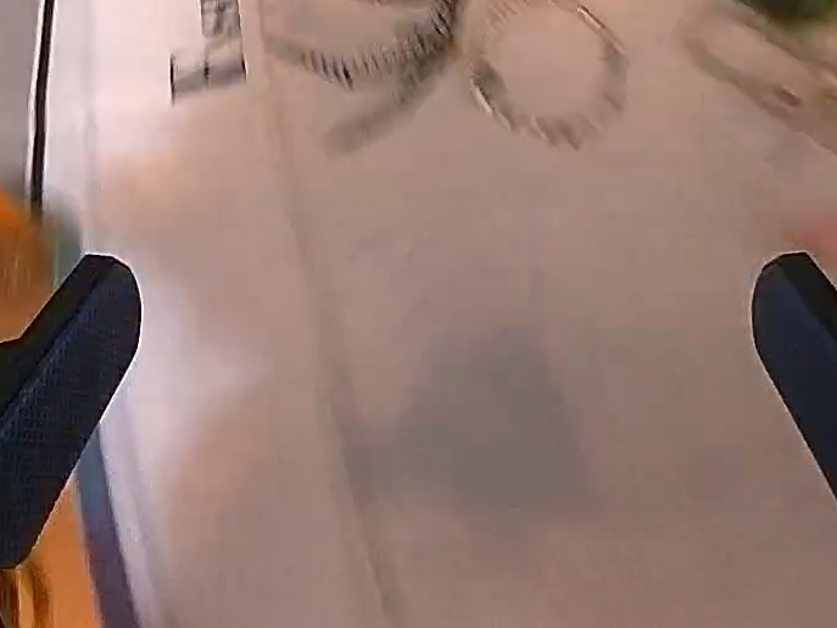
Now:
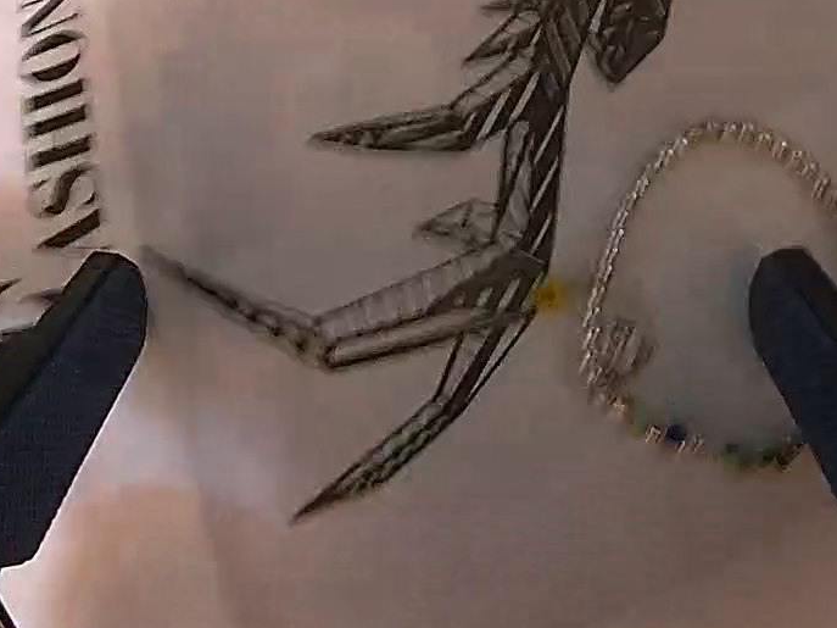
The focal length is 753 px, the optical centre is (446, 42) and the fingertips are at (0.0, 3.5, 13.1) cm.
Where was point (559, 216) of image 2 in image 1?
[460, 29]
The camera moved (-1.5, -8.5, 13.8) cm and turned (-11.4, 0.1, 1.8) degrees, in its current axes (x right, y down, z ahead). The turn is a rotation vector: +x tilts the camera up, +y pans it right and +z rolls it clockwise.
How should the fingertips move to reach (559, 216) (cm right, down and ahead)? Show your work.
In image 1: (460, 29)
Lens distortion: small
Corrected for the turn = (460, 29) rotated by (11.4, -0.1, -1.8) degrees = (456, -124)
Shift in y = -124 − 216 = -340 px
Pixels from centre = -124 − 42 = -166 px
Depth = (focal length × move down − pixels from centre × move ahead) ÷ shift = (753 × (-8.5) − (-166) × 13.8) ÷ (-340) = (-6400.5 − (-2290.8)) ÷ (-340) = -4109.7 ÷ (-340) = 12.1 cm
Right of the camera = (x − centre x) × depth ÷ focal length = (559 − 446) × 12.1 ÷ 753 = 1.8 cm
Down from the camera = (y − centre y) × depth ÷ focal length = (216 − 42) × 12.1 ÷ 753 = 2.8 cm
From the fingertips = (right, down, depth) − fingertips = (1.8, 2.8, 12.1) − (0.0, 3.5, 13.1) = (1.8, -0.7, -1.0) cm
Between the fingers? yes
